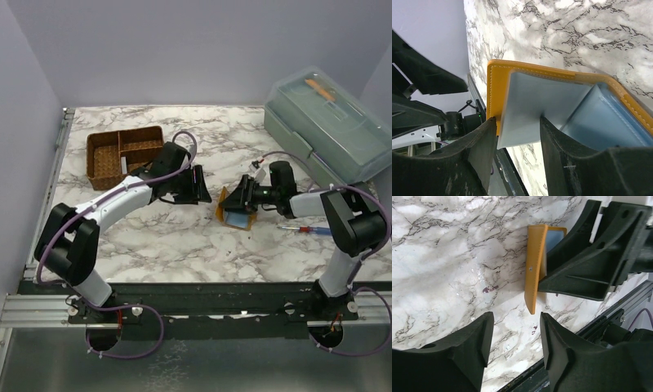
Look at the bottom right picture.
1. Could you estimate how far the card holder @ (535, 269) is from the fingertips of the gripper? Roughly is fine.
My estimate: 6 centimeters.
